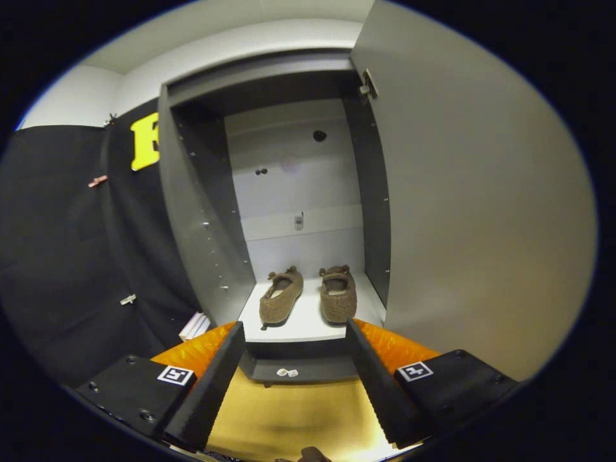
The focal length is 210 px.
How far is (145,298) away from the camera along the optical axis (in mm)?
759

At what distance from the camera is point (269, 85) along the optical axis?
30.4cm

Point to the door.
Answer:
(476, 192)

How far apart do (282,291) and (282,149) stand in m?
0.430

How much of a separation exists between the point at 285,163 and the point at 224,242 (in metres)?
0.291

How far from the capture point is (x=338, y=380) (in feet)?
1.564

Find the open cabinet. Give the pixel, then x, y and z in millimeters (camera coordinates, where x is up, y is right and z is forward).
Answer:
[290,212], at (61, -49, 588)

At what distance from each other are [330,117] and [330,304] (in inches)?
21.50

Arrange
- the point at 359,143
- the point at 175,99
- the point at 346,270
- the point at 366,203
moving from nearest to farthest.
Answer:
the point at 175,99, the point at 359,143, the point at 366,203, the point at 346,270

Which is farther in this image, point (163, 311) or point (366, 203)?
point (163, 311)

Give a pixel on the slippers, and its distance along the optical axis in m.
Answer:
[339,305], 0.401 m

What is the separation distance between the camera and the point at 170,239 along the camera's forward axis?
713 mm

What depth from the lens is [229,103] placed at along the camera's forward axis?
0.370 meters

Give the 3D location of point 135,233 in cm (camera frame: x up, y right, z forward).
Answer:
(-0.5, -74.0, 68.5)

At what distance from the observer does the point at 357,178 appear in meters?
0.556

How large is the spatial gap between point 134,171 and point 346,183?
0.835 metres

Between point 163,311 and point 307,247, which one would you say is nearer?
point 307,247

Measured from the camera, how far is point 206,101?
298 mm

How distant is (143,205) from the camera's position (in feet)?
2.181

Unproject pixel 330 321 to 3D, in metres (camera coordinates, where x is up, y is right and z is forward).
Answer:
(-0.221, 0.051, 0.408)
